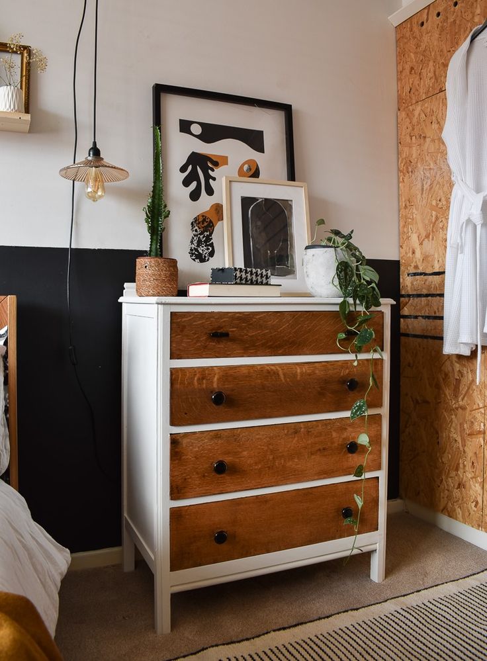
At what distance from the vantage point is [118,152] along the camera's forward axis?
6.85 feet

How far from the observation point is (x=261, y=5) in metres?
2.32

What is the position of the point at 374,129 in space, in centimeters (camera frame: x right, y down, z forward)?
(61, -93, 256)

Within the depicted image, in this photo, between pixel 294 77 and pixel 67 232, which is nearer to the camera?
pixel 67 232

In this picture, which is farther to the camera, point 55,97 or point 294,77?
point 294,77

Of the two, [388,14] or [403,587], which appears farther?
[388,14]

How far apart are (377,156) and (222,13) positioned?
910mm

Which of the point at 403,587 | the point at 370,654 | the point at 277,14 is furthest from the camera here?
the point at 277,14

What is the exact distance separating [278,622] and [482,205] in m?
1.63

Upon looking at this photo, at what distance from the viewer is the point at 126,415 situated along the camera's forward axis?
2023 mm

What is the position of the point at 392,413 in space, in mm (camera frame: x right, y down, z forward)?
(710, 398, 2652)

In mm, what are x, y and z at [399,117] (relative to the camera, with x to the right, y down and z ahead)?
(729, -996, 2596)

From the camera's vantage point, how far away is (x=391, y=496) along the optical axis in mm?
2660

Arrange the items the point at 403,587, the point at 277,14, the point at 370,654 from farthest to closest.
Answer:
the point at 277,14 > the point at 403,587 > the point at 370,654

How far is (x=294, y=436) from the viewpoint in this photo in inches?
71.1

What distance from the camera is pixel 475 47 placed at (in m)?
2.16

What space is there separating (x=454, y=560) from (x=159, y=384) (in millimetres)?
1393

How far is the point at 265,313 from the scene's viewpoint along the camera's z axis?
175 cm

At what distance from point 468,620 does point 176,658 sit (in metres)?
0.92

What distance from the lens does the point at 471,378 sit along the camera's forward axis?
229 cm

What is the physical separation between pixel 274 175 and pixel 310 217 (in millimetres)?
244

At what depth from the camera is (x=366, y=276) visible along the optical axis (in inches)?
71.2

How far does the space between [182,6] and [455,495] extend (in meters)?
2.29
